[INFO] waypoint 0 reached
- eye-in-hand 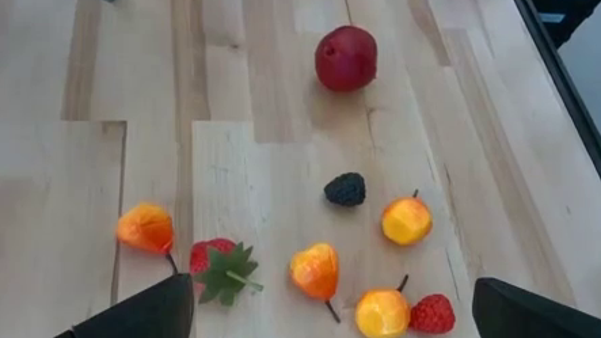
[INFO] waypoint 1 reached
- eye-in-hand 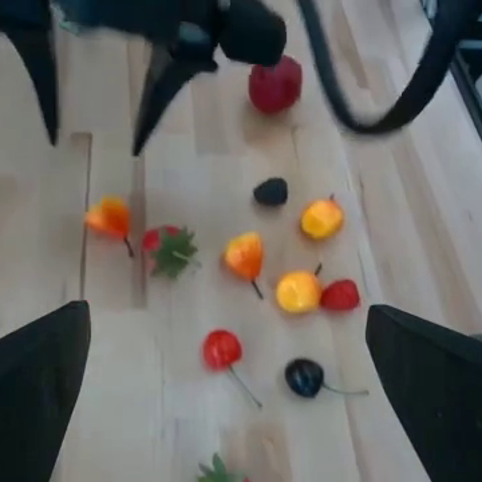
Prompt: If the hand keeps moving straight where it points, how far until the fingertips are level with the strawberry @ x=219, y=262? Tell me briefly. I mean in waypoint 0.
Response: I'd say 11.7 centimetres.

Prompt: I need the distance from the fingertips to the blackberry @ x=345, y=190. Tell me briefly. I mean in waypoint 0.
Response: Something like 18.1 centimetres.

